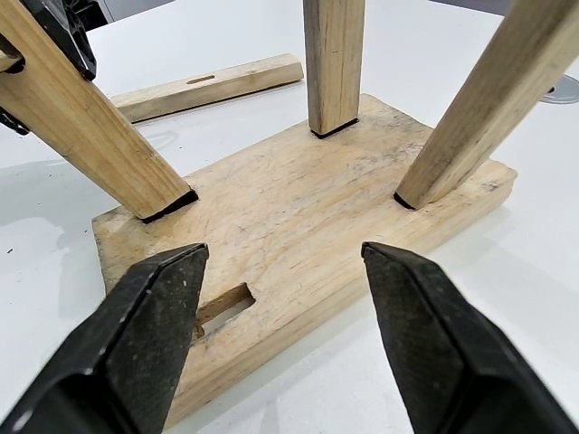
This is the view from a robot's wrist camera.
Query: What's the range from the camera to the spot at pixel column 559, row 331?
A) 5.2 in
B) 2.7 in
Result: A
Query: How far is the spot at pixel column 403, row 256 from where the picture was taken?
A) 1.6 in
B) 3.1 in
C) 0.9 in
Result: B
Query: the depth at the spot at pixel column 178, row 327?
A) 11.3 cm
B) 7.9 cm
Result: B
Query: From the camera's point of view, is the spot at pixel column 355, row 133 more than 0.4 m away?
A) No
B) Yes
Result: A
